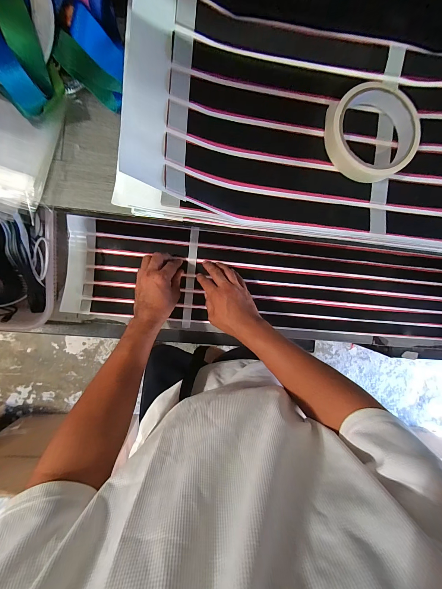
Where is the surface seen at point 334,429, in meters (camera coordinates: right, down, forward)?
(0.145, 0.173, 0.318)

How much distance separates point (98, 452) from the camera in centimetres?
30.8

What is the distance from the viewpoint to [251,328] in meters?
0.447

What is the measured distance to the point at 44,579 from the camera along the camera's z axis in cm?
18.4

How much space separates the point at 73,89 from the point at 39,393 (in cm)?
154.3

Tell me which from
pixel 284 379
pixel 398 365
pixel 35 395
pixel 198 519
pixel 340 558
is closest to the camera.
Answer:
pixel 340 558

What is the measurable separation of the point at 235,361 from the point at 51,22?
0.572m

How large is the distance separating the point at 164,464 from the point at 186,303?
0.340 meters

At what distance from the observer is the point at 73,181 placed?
259 millimetres

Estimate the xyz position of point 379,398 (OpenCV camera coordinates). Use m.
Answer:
(0.954, 0.627, 1.488)

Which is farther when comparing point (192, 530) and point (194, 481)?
point (194, 481)

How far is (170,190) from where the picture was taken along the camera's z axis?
211mm

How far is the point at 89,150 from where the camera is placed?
260 mm

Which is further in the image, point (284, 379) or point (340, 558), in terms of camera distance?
point (284, 379)

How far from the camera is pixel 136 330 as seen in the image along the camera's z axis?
17.21 inches

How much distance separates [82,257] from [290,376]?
1.578ft

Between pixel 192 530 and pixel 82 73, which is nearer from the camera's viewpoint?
pixel 192 530

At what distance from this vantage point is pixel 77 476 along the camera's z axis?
0.288 m

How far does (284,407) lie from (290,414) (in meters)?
0.016

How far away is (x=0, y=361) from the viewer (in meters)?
1.292

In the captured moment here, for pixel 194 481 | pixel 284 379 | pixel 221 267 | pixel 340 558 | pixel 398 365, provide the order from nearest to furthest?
pixel 340 558, pixel 194 481, pixel 284 379, pixel 221 267, pixel 398 365

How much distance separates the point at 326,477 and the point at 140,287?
401 mm

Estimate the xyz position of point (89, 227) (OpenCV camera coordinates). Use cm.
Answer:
(-27.9, -14.2, 52.5)
